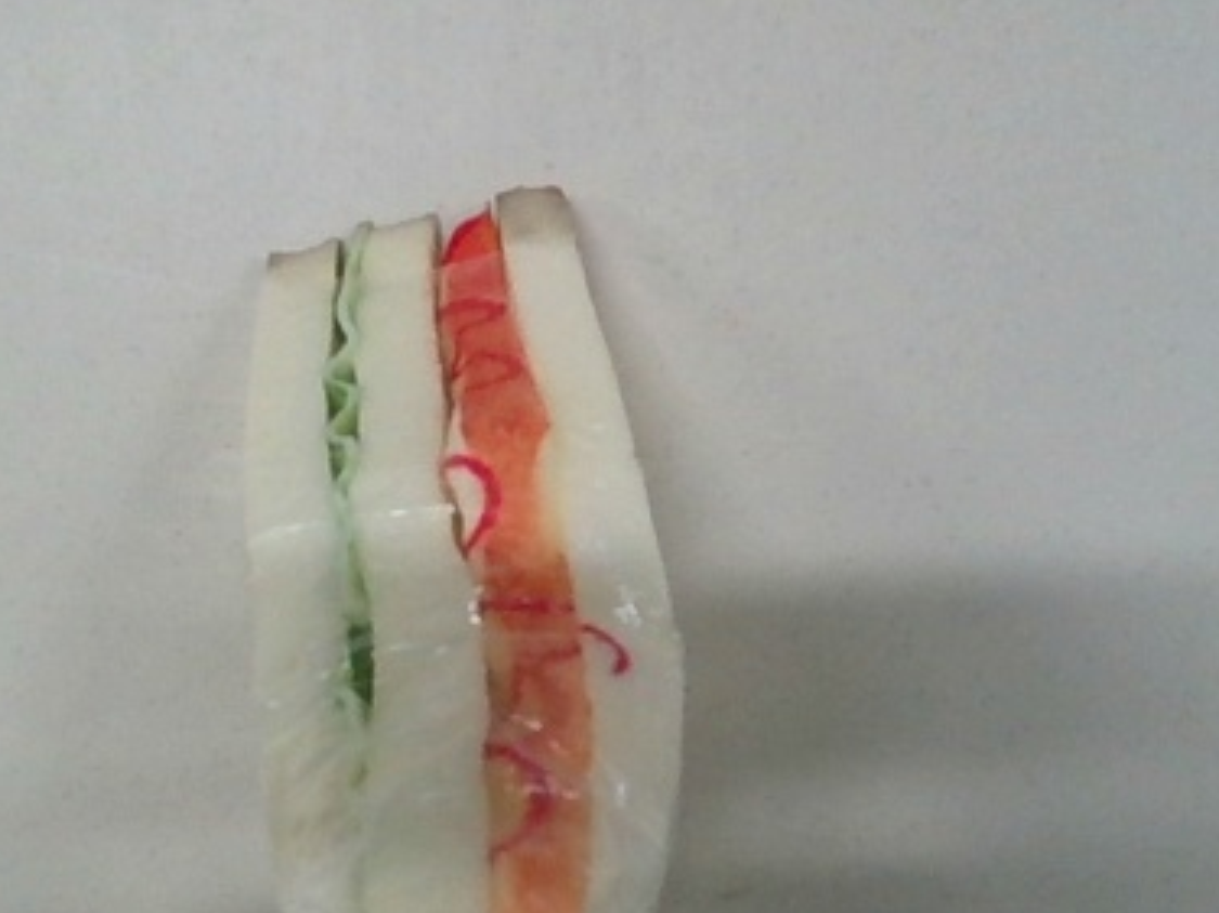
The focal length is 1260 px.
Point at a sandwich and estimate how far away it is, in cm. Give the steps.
Pixel: (463, 677)
Opposite edges: (261, 702), (681, 655)
Size in the image = √((681 − 261)² + (702 − 655)²) = 423 px
Physical size ≈ 4.7 cm
Distance = focal length × physical size / size in the image = 1260 × 4.7 / 423 = 14.0 cm
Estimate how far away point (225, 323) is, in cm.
20.1
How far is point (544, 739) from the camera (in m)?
0.133
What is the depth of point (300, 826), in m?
0.131
